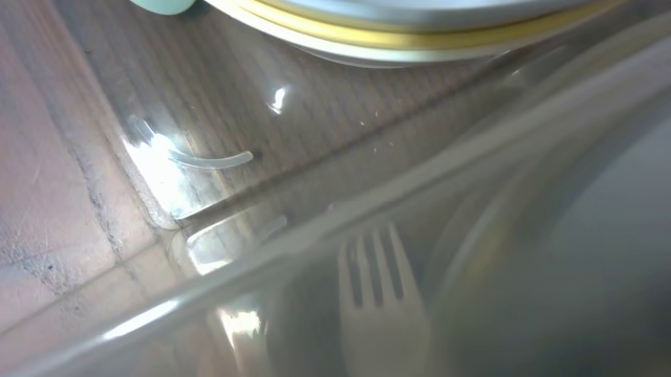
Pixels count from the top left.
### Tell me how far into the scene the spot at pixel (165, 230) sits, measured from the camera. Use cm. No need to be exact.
11 cm.

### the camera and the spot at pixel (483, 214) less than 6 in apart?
Yes.

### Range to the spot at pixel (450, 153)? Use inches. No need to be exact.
4 in.

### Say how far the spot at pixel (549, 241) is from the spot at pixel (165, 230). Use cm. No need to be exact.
13 cm.

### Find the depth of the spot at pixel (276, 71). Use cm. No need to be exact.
10 cm.

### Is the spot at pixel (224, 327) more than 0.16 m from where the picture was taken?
No.

